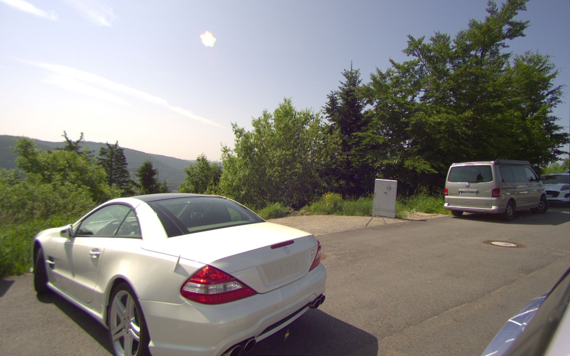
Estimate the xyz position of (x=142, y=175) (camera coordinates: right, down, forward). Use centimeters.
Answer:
(-1541, 7, 3267)

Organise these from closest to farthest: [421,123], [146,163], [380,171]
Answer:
[421,123]
[380,171]
[146,163]

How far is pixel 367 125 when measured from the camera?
1766 centimetres

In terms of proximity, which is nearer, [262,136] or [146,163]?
[262,136]

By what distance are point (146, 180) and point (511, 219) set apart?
107 feet

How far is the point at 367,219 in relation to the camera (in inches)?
389

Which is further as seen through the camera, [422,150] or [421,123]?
[422,150]

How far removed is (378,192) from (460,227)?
2.90m

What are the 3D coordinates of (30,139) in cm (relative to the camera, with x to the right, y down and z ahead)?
(-1135, -151, 1336)

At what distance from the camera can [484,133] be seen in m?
14.4

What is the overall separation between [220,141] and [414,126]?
10.9 m

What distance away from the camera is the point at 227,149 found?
1829 cm

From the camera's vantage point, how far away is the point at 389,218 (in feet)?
33.3

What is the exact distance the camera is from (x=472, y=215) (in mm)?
10777

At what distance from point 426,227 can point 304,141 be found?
733 centimetres

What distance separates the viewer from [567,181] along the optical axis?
44.9 ft

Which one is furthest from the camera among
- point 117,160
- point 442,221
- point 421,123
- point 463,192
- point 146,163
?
point 117,160

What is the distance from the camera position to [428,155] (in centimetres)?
1475

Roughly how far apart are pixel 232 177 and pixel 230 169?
6.41 ft

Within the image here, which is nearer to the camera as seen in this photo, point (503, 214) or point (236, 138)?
point (503, 214)

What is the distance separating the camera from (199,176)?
98.7 ft

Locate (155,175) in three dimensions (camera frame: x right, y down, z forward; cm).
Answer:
(-1440, 9, 3365)

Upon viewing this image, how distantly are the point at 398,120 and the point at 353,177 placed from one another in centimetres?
475
